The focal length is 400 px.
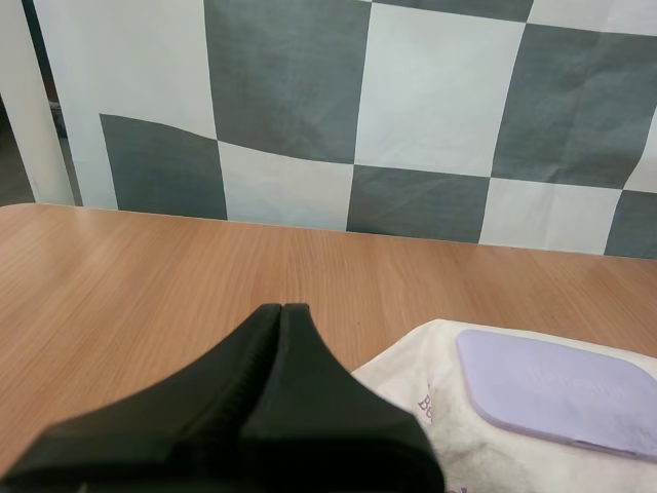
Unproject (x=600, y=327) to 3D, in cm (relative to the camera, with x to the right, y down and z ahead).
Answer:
(24.1, 7.5, 36.1)

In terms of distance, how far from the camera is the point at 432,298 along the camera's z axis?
373mm

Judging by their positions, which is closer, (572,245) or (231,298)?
(231,298)

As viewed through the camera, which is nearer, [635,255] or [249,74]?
[249,74]

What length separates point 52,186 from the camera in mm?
477

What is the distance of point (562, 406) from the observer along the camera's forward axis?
0.607 ft

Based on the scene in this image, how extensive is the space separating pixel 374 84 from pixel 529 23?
16.4cm

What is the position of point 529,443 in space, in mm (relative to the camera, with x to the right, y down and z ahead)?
(85, 87, 173)

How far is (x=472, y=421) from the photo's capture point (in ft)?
0.596

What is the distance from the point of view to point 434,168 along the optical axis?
0.446 meters

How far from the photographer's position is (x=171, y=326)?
0.310m

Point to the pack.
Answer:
(431,411)

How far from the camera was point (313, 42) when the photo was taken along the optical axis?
0.395 m

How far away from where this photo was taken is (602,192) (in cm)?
45.7

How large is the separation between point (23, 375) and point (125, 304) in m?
0.083

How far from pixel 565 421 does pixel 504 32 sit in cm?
37.3

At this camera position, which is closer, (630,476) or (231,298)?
(630,476)

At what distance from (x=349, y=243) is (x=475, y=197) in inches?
6.12
